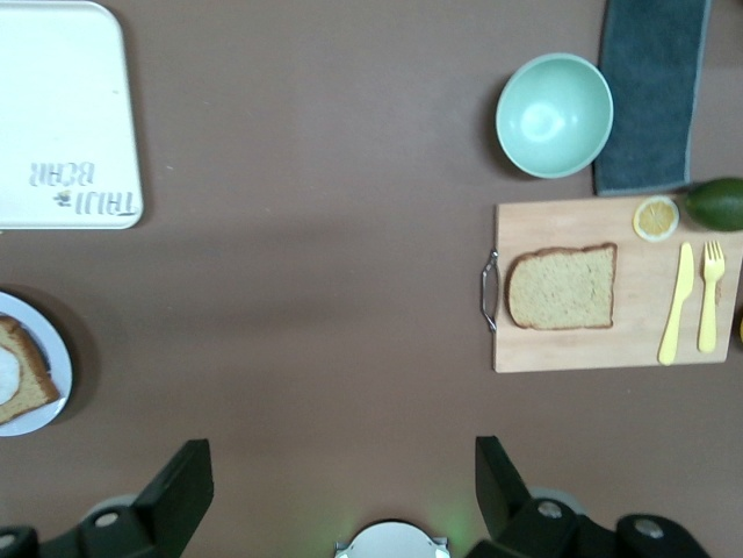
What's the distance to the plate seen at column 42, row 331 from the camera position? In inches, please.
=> roughly 23.6 inches
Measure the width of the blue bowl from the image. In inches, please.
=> roughly 5.2 inches
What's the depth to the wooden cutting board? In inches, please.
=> roughly 22.9 inches
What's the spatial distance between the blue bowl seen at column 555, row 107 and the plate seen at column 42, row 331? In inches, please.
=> roughly 28.6 inches
